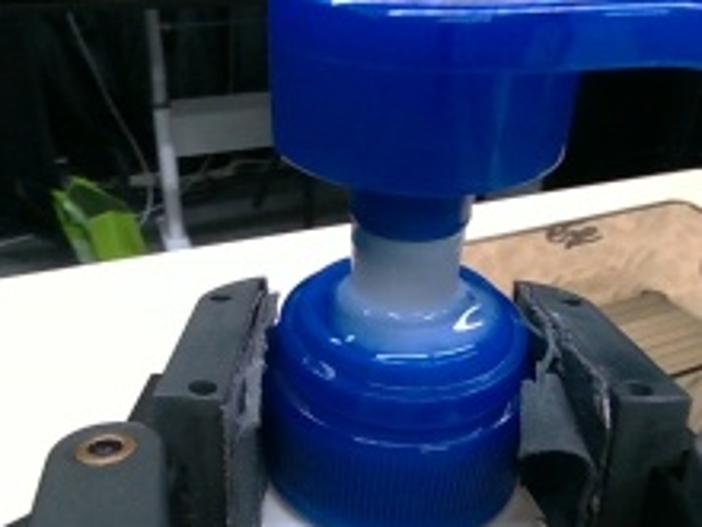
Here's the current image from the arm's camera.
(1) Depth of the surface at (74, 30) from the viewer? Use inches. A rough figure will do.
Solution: 67 inches
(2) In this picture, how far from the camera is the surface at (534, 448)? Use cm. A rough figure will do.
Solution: 8 centimetres
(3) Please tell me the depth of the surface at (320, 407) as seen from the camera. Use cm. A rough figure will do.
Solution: 9 centimetres
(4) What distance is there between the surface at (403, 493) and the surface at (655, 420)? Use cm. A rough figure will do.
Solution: 3 centimetres
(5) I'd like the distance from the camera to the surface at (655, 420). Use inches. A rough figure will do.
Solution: 3 inches
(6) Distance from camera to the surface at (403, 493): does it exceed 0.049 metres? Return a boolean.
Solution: true
